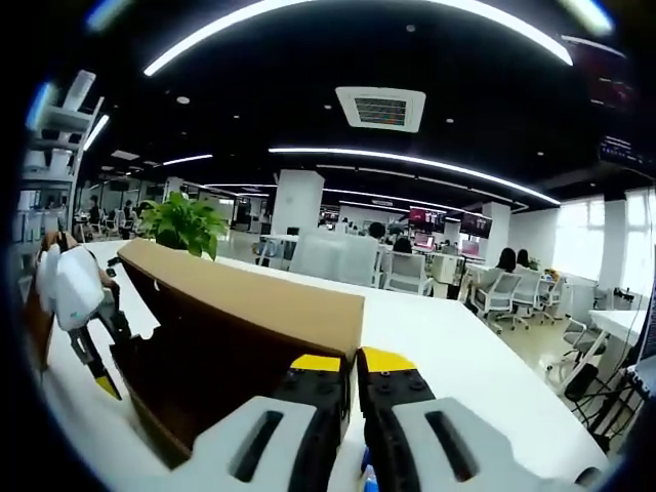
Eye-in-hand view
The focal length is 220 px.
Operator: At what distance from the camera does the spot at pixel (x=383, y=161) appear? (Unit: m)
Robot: 4.240 m
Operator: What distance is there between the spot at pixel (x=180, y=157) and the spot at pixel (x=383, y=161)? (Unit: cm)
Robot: 501.3 cm
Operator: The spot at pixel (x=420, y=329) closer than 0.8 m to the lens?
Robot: Yes
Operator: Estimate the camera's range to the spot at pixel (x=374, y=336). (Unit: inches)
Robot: 21.5 in
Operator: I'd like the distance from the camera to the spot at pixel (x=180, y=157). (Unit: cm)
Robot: 394.9 cm
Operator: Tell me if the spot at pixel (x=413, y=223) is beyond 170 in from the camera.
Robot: No
